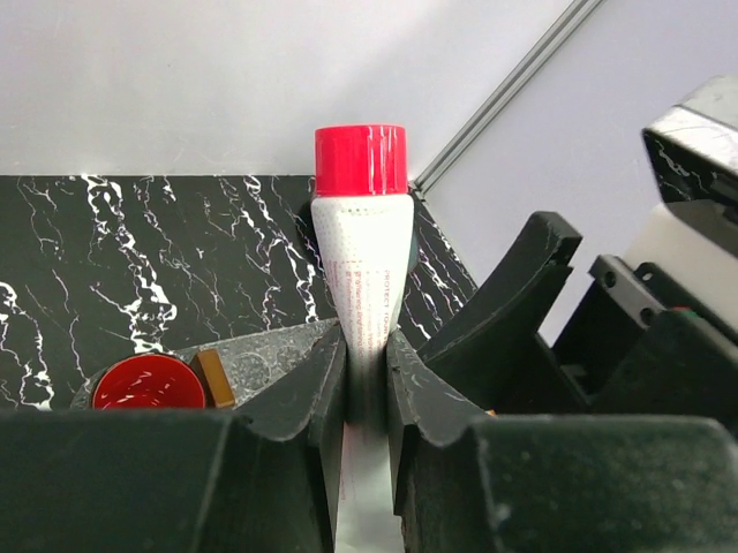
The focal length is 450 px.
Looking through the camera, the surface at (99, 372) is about 436 millimetres away.
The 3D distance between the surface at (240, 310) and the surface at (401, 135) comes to 473 millimetres.
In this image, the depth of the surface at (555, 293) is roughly 179 millimetres.
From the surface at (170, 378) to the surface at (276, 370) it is 102 millimetres.
